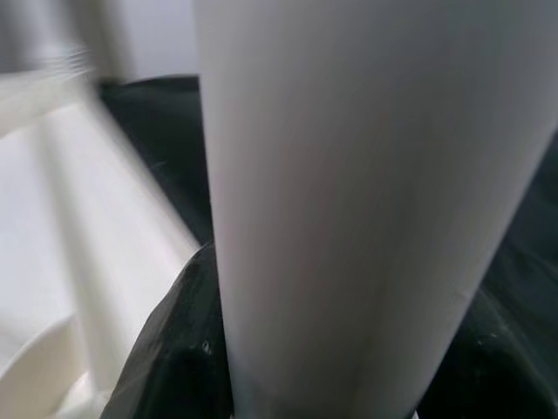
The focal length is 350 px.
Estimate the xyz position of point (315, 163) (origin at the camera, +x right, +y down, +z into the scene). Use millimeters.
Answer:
(5, -6, 49)

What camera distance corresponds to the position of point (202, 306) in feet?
0.198

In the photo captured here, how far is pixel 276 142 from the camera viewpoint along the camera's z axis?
50 mm

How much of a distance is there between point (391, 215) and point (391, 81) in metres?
0.018

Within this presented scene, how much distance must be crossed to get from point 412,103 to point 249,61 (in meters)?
0.022

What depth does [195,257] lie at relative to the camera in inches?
2.89

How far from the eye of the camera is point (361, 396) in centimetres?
5.6

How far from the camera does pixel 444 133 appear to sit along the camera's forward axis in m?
0.045

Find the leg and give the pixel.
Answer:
[350,192]

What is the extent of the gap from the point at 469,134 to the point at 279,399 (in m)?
0.050

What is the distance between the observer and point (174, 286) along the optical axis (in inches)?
2.67

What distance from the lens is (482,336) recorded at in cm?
5.7

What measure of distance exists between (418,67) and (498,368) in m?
0.048

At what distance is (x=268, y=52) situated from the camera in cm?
4.5

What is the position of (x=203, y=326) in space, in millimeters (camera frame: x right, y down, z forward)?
(-12, 20, 58)
